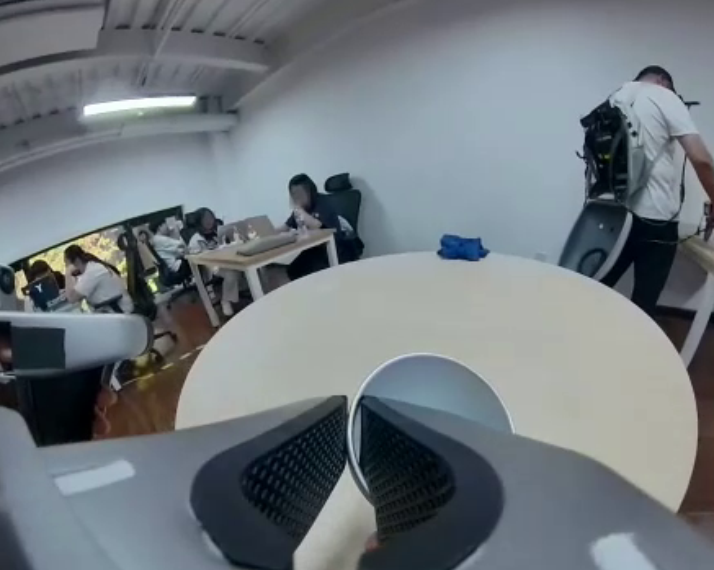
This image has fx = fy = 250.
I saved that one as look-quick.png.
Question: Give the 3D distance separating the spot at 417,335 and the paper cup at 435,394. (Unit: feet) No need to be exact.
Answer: 1 ft

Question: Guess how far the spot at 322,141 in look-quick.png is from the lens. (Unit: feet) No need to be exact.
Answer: 7 ft

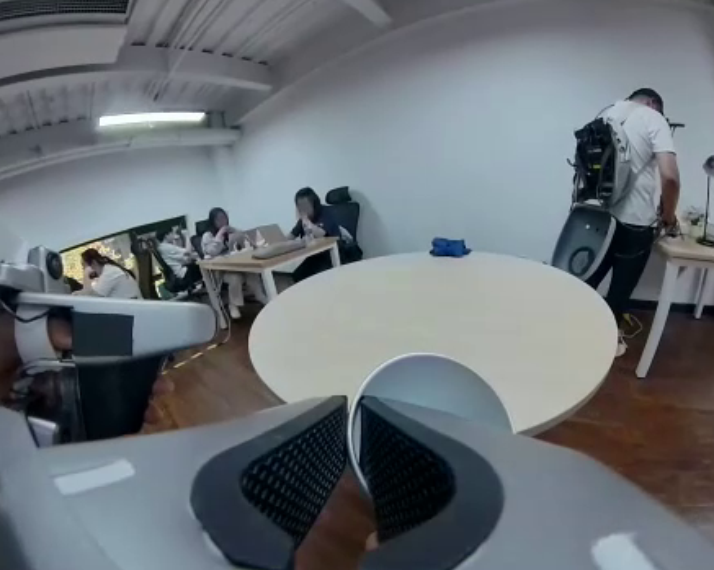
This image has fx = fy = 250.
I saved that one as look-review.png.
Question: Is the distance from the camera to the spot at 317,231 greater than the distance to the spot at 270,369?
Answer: yes

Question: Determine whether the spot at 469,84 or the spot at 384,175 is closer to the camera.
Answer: the spot at 469,84

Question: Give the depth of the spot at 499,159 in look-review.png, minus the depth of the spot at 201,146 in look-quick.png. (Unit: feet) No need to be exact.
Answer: -5 ft

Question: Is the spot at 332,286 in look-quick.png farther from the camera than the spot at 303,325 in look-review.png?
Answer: yes

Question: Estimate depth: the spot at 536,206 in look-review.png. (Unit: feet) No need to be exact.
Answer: 5 ft

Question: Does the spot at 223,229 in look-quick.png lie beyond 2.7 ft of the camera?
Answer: yes

